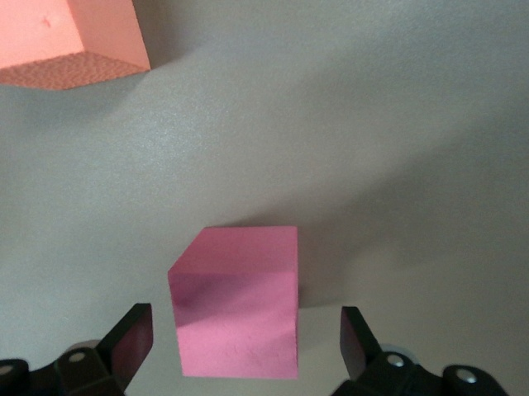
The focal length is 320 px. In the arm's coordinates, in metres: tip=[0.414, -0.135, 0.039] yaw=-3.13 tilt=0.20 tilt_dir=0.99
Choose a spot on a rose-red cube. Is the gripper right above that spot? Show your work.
Rose-red cube: at (237, 318)
Spot straight below the gripper: (246, 322)
Gap right in the image ≈ -0.003 m
Gap up in the image ≈ 0.010 m
Image right, in the arm's axes = (cos(yaw), sin(yaw)) = (cos(-3.13), sin(-3.13)) = (-1.000, -0.012)
Image up, in the arm's axes = (-sin(yaw), cos(yaw)) = (0.012, -1.000)
Move = gap right · image right + gap up · image up = -0.003 · (-1.000, -0.012) + 0.010 · (0.012, -1.000) = (0.003, -0.010) m
Goal = tip + move = (0.414, -0.135) + (0.003, -0.010) = (0.417, -0.145) m
Length of the move = √(0.003² + (-0.010)²) = 0.010 m
Lined up (within 0.02 m)? 0.010 < 0.02, so yes
